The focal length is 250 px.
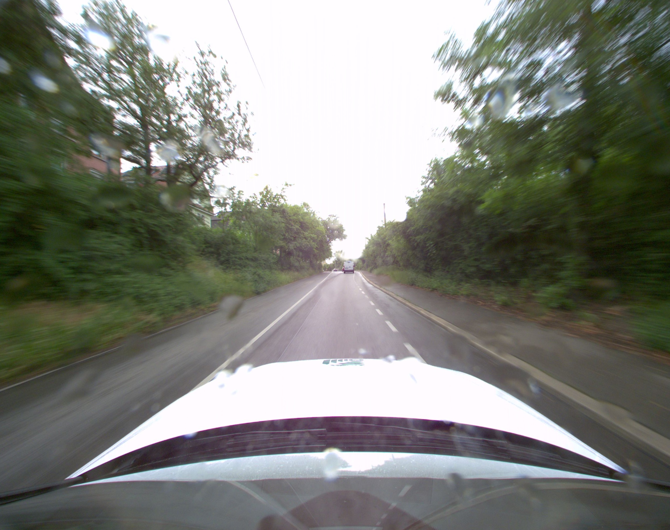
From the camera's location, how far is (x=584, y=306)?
510cm

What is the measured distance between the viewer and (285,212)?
105 ft

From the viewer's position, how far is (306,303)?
10277 mm

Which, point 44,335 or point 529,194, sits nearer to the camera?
point 44,335

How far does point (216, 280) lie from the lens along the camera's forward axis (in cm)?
1374

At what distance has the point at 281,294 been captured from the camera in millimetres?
14927

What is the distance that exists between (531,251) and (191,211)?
46.2ft

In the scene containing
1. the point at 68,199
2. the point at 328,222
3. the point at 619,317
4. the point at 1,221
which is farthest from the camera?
the point at 328,222

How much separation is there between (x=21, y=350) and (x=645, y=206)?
38.2ft

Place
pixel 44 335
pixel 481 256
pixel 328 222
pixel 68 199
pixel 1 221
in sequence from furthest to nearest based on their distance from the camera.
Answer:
pixel 328 222
pixel 481 256
pixel 68 199
pixel 1 221
pixel 44 335

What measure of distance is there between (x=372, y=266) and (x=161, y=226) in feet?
134

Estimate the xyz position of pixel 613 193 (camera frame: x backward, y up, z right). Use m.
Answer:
(-5.42, 1.49, 5.92)

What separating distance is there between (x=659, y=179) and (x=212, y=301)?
13.1m

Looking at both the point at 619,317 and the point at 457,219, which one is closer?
the point at 619,317

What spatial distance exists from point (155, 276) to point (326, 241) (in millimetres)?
57365

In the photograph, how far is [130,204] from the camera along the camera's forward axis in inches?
398

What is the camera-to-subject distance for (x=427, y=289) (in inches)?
486

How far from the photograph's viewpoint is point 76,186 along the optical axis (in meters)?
5.98

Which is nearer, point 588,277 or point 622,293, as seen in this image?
point 622,293

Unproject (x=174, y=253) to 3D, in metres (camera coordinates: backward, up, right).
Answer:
(-11.14, 0.43, -7.32)

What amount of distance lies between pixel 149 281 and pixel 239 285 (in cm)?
641

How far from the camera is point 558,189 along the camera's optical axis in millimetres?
5887

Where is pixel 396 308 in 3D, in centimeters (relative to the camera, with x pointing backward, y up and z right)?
(-885, -156, 200)
